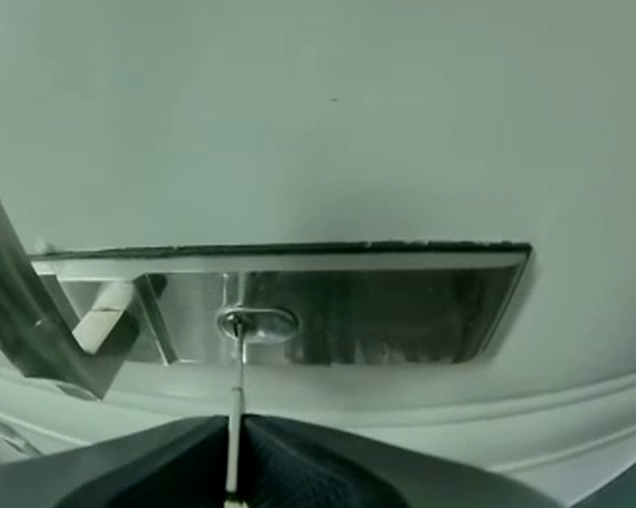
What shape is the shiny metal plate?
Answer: It is a long rectangle.
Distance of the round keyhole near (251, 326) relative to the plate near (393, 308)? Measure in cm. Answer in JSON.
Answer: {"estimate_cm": 6.7}
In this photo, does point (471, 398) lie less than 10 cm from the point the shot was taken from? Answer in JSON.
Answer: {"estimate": false}
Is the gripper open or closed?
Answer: Closed on a thin object
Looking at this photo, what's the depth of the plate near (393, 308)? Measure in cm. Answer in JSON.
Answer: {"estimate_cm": 13.8}
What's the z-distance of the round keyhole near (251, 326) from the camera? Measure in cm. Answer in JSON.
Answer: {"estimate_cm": 13.4}
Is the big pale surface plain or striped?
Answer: Plain
